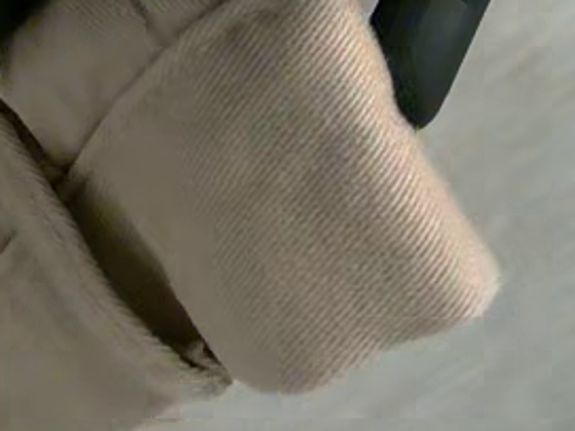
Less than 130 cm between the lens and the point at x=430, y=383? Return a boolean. True
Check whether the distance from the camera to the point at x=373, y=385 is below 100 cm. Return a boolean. True
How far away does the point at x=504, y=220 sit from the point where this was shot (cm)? Around 63.6 cm
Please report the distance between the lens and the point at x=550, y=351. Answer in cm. Around 64.1 cm
